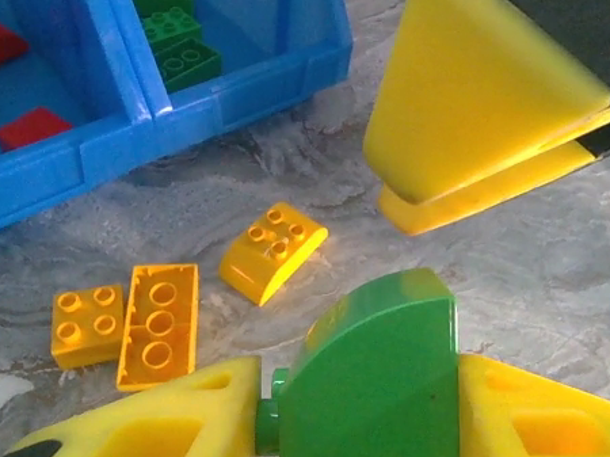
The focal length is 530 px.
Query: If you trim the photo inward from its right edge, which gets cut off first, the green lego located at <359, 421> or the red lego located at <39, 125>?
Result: the green lego
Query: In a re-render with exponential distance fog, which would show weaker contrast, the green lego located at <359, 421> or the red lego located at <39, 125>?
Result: the red lego
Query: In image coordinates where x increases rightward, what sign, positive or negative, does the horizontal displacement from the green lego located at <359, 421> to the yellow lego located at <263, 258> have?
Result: negative
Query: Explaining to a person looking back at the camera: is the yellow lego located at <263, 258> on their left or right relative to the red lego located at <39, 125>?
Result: left
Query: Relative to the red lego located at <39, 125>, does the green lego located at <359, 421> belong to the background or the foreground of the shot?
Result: the foreground
